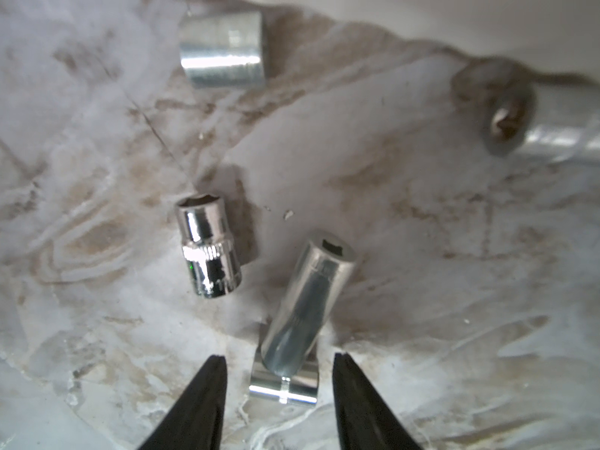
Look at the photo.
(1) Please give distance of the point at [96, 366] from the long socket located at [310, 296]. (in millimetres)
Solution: Around 117 mm.
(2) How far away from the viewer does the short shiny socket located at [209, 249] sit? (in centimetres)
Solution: That's 7.4 cm.
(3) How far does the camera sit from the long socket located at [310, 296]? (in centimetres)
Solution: The long socket located at [310, 296] sits about 8.0 cm away.
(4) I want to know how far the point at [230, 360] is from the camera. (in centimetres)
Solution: I'd say 11.1 cm.
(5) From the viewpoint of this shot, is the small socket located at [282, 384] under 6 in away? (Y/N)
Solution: Y.
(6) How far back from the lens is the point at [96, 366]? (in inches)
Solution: It's 4.5 in away.
